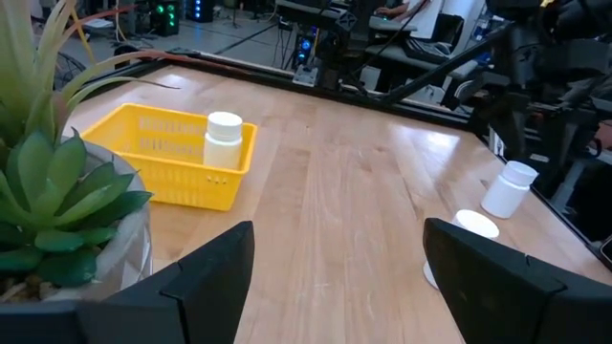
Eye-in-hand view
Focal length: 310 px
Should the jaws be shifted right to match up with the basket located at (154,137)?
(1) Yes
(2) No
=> 2
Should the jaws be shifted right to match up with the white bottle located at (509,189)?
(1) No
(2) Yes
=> 2
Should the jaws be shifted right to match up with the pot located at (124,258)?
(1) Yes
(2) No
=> 2
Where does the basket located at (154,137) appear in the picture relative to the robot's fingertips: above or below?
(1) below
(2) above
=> 2
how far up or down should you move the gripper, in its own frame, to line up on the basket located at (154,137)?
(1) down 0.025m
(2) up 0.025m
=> 1
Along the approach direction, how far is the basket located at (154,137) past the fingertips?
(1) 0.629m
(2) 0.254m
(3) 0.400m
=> 2
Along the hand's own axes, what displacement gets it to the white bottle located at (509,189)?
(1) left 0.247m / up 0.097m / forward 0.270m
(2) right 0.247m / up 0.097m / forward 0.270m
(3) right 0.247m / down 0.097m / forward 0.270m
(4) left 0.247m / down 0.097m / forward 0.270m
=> 3
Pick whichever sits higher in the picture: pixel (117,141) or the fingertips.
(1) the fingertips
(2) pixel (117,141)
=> 2
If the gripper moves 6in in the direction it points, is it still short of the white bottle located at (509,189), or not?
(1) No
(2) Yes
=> 2
